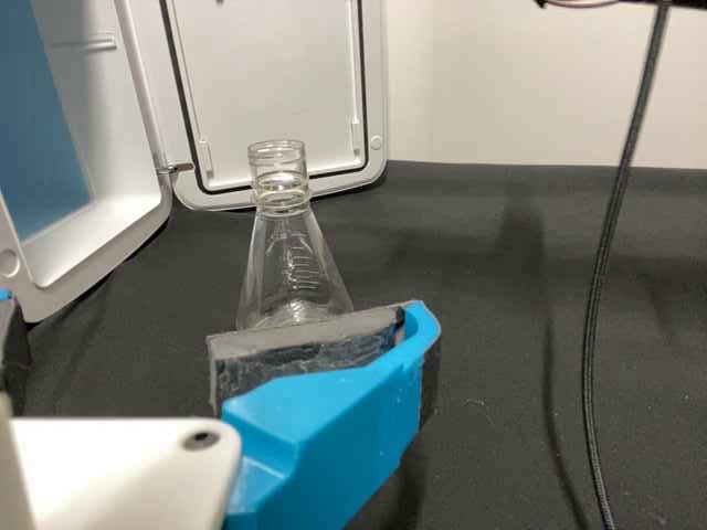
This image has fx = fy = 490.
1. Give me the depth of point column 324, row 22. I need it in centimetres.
around 56 centimetres
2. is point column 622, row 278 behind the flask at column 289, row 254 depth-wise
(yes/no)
yes
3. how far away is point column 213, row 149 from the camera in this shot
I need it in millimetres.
around 559 millimetres
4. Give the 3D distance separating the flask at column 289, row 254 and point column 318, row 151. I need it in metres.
around 0.33 metres
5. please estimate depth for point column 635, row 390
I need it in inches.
around 11 inches
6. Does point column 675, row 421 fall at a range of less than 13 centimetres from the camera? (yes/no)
no
